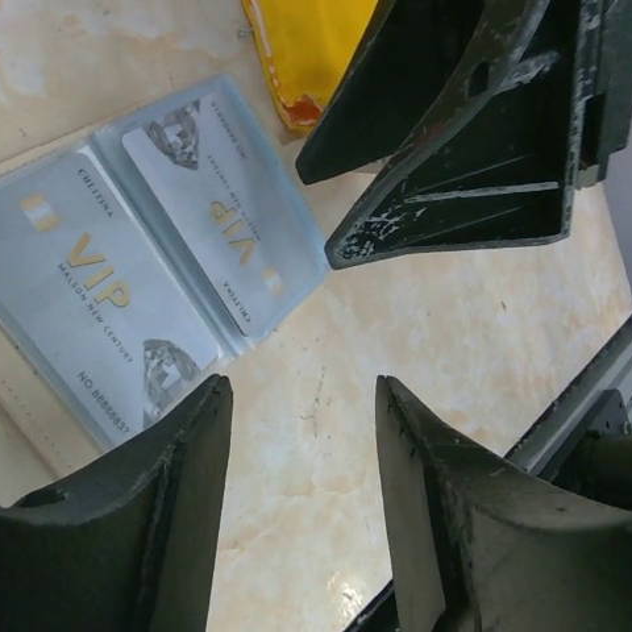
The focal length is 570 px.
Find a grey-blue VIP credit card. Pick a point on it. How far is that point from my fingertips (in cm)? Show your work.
Where the fingertips would meet: at (301, 390), depth: about 14.9 cm
Grey-blue VIP credit card: at (49, 249), depth: about 17.6 cm
Forward = object depth - fingertip depth = 17.6 - 14.9 = 2.7 cm
Right of the fingertips: about -7.8 cm
Down from the fingertips: about -4.0 cm
Straight-line distance = sqrt(forward^2 + right^2 + down^2) = sqrt(2.7^2 + (-7.8)^2 + (-4.0)^2) = 9.2 cm
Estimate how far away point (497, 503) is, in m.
0.070
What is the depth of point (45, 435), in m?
0.169
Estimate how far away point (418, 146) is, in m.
0.168
